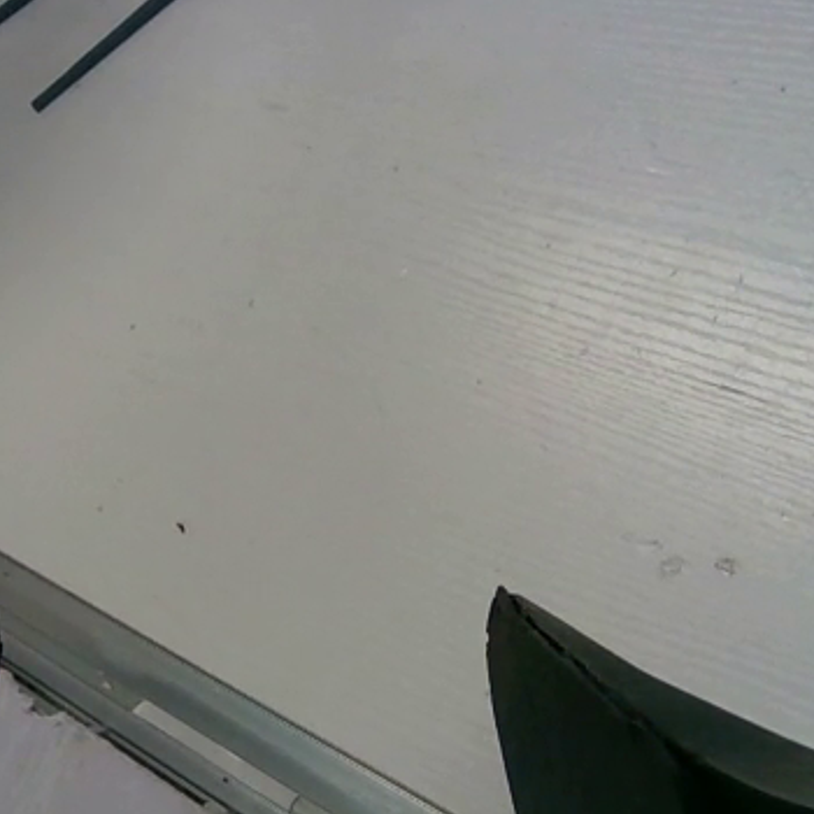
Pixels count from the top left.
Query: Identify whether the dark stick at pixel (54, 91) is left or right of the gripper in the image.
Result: It's left for the dark stick at pixel (54, 91).
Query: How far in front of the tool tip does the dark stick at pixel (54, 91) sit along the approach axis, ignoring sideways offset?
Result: About 317 mm, forward only.
